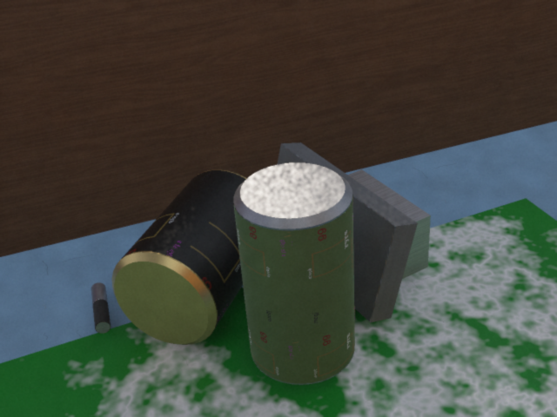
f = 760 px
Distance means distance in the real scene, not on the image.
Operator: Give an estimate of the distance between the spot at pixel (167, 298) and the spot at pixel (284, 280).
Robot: 94 mm
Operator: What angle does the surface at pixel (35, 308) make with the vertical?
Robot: 90 deg
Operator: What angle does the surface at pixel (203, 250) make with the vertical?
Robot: 52 deg
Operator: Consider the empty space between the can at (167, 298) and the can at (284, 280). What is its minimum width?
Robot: 15 mm
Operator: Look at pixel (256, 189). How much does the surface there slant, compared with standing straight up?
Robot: 90 deg
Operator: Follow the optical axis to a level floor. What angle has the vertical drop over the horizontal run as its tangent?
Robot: 33 deg
